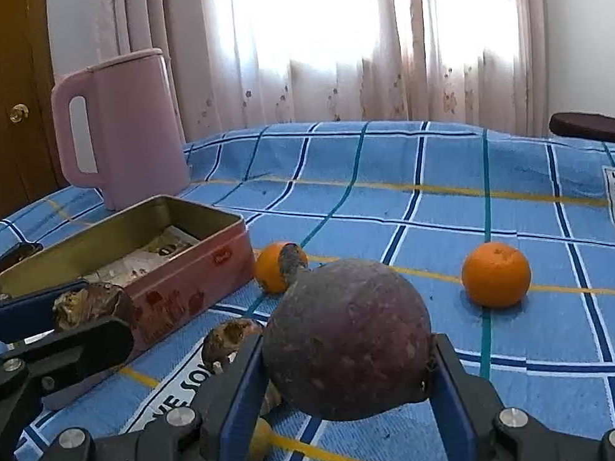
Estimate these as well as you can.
Which vertical line of a 3x3 composition grid lies closer to the tin seen at column 190, row 282: right or left?
Left.

To push the tin seen at column 190, row 282 off the nearer of the photo's left and right edges, which side of it do I poke, right or left?
Right.

